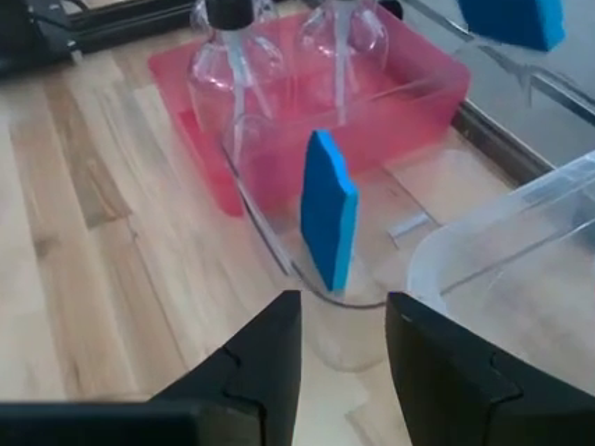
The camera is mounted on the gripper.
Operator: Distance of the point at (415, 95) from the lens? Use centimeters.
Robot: Roughly 44.9 centimeters.
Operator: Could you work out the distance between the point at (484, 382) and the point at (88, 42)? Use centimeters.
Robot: Roughly 64.7 centimeters.
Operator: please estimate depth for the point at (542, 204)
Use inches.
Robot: Roughly 8.4 inches.
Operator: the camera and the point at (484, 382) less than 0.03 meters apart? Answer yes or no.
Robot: No.
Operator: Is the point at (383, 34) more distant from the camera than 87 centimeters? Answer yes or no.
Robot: No.
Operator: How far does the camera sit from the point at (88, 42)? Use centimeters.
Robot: Roughly 58.0 centimeters.
